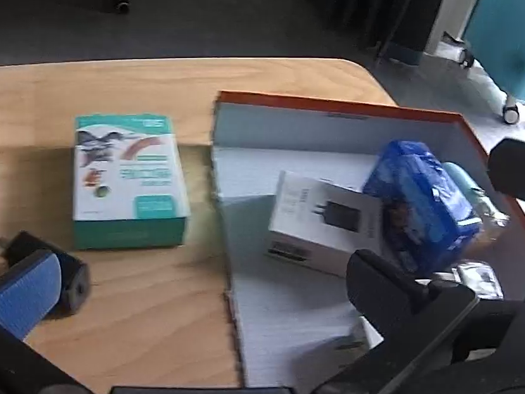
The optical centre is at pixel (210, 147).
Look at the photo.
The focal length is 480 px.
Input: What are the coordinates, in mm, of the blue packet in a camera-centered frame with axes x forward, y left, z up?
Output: (283, -139, -33)
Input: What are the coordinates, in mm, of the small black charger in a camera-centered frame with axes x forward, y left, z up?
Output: (234, 69, -68)
